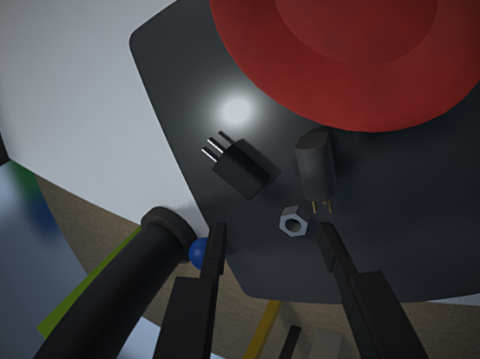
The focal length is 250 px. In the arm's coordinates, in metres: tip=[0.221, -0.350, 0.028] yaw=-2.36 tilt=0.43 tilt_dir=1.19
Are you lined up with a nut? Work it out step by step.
Nut: at (292, 225)
Going straight down, the gripper lands at: (293, 188)
Offset right in the picture ≈ 0.006 m
Offset up in the picture ≈ -0.040 m
Picture right, in the arm's axes = (cos(yaw), sin(yaw)) = (cos(-2.36), sin(-2.36)) = (-0.710, -0.704)
Picture up, in the arm's axes = (-sin(yaw), cos(yaw)) = (0.704, -0.710)
Move = offset right × picture right + offset up × picture up = 0.006 × (-0.710, -0.704) + (-0.040) × (0.704, -0.710) = (-0.032, 0.024) m
Target = tip + move = (0.221, -0.350) + (-0.032, 0.024) = (0.189, -0.326) m
Distance to move = √((-0.032)² + 0.024²) = 0.040 m
Lined up (within 0.02 m)? 0.040 ≥ 0.02, so no
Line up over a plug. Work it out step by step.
Plug: at (316, 167)
Going straight down, the gripper lands at: (293, 188)
Offset right in the picture ≈ 0.021 m
Offset up in the picture ≈ 0.045 m
Picture right, in the arm's axes = (cos(yaw), sin(yaw)) = (cos(-2.36), sin(-2.36)) = (-0.710, -0.704)
Picture up, in the arm's axes = (-sin(yaw), cos(yaw)) = (0.704, -0.710)
Move = offset right × picture right + offset up × picture up = 0.021 × (-0.710, -0.704) + 0.045 × (0.704, -0.710) = (0.017, -0.047) m
Target = tip + move = (0.221, -0.350) + (0.017, -0.047) = (0.238, -0.397) m
Distance to move = √(0.017² + (-0.047)²) = 0.050 m
Lined up before the move (within 0.02 m)? 0.050 ≥ 0.02, so no
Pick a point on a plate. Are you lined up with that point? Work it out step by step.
Plate: at (358, 35)
Going straight down, the gripper lands at: (293, 188)
Offset right in the picture ≈ 0.037 m
Offset up in the picture ≈ 0.135 m
Picture right, in the arm's axes = (cos(yaw), sin(yaw)) = (cos(-2.36), sin(-2.36)) = (-0.710, -0.704)
Picture up, in the arm's axes = (-sin(yaw), cos(yaw)) = (0.704, -0.710)
Move = offset right × picture right + offset up × picture up = 0.037 × (-0.710, -0.704) + 0.135 × (0.704, -0.710) = (0.069, -0.122) m
Target = tip + move = (0.221, -0.350) + (0.069, -0.122) = (0.290, -0.472) m
Distance to move = √(0.069² + (-0.122)²) = 0.140 m
Lined up (within 0.02 m)? 0.140 ≥ 0.02, so no
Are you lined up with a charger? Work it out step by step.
Charger: at (238, 169)
Going straight down, the gripper lands at: (293, 188)
Offset right in the picture ≈ -0.045 m
Offset up in the picture ≈ 0.020 m
Picture right, in the arm's axes = (cos(yaw), sin(yaw)) = (cos(-2.36), sin(-2.36)) = (-0.710, -0.704)
Picture up, in the arm's axes = (-sin(yaw), cos(yaw)) = (0.704, -0.710)
Move = offset right × picture right + offset up × picture up = -0.045 × (-0.710, -0.704) + 0.020 × (0.704, -0.710) = (0.046, 0.017) m
Target = tip + move = (0.221, -0.350) + (0.046, 0.017) = (0.267, -0.333) m
Distance to move = √(0.046² + 0.017²) = 0.049 m
Lined up (within 0.02 m)? 0.049 ≥ 0.02, so no
